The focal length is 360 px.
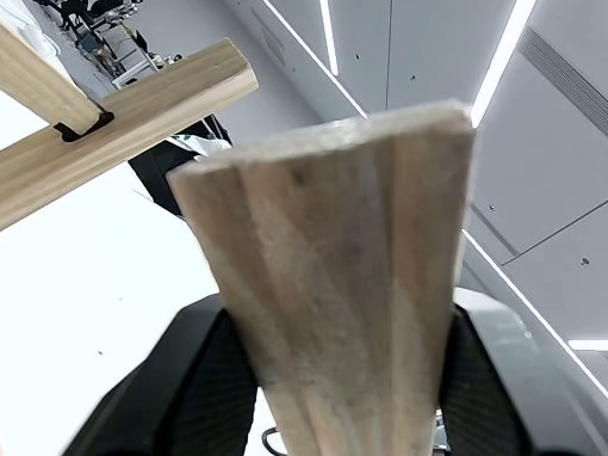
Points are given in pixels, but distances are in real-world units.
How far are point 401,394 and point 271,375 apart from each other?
0.029m

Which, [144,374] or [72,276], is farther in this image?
[72,276]

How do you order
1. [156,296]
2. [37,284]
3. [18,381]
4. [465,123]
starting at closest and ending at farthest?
1. [465,123]
2. [18,381]
3. [37,284]
4. [156,296]

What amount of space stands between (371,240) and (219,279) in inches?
1.22

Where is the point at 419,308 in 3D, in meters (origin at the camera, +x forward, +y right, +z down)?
(0.066, 0.022, 0.015)

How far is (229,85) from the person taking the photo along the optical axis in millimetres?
254

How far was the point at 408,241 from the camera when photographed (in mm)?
62

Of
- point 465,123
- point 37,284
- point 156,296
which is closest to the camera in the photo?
point 465,123

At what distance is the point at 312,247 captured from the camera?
0.064m

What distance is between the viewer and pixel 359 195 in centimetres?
6.0

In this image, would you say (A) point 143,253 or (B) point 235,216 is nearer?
(B) point 235,216

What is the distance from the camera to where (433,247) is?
63 millimetres

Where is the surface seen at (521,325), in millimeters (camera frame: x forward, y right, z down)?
(62, 40, 18)

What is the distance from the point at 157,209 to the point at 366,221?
0.765m

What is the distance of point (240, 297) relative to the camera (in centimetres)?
7.2

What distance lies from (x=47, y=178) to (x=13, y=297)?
123 mm

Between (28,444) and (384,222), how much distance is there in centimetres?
25.9

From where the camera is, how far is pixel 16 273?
0.302 metres

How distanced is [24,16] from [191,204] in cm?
111.3

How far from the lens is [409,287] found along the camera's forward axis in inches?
2.56

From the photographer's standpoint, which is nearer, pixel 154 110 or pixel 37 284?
pixel 154 110

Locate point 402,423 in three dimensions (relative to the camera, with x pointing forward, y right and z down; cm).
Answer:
(7.7, 2.3, 4.5)

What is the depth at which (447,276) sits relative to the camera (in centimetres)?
6.5
